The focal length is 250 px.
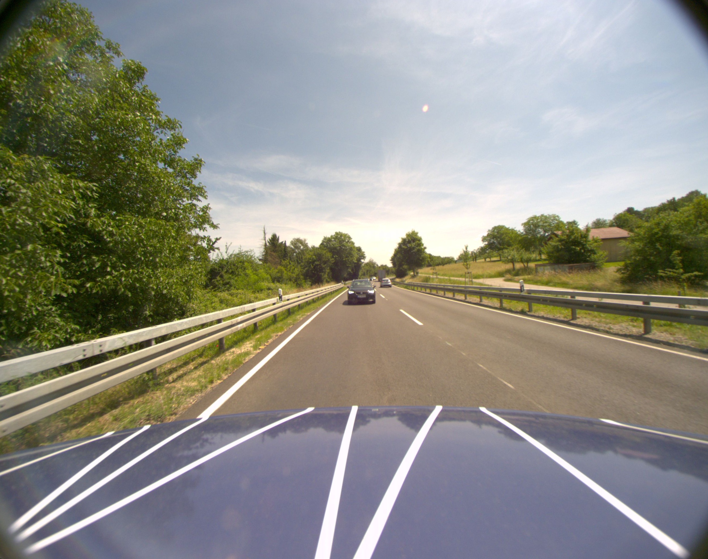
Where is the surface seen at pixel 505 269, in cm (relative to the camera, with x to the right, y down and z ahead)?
(2507, -208, 4163)

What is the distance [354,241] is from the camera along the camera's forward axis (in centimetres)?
6912

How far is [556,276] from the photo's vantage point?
24245 millimetres

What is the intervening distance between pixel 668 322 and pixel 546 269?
2727 centimetres

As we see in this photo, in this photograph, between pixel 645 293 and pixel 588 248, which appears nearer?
pixel 645 293

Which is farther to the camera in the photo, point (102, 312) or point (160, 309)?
point (160, 309)

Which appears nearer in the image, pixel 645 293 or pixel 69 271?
pixel 69 271

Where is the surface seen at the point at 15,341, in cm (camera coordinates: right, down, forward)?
(-778, 135, 568)

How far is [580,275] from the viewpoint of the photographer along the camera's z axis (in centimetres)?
2247

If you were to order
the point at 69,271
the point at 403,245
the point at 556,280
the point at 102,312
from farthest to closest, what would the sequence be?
the point at 403,245 > the point at 556,280 > the point at 102,312 > the point at 69,271

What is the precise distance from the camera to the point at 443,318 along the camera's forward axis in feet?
32.3

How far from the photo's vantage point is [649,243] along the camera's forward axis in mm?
17587

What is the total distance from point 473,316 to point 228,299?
590 inches

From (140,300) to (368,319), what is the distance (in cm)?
832

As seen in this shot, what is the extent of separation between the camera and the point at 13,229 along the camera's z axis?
15.0ft

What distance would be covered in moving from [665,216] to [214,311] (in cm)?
3129

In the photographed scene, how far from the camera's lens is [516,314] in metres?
10.3

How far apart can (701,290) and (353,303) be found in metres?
22.3

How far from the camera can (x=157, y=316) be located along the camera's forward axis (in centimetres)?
1008

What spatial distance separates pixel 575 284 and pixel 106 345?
29.7m

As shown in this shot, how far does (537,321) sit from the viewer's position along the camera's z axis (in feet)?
28.8

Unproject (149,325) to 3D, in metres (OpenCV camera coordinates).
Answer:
(-8.07, 1.68, 9.75)

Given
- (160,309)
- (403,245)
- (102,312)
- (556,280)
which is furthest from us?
(403,245)
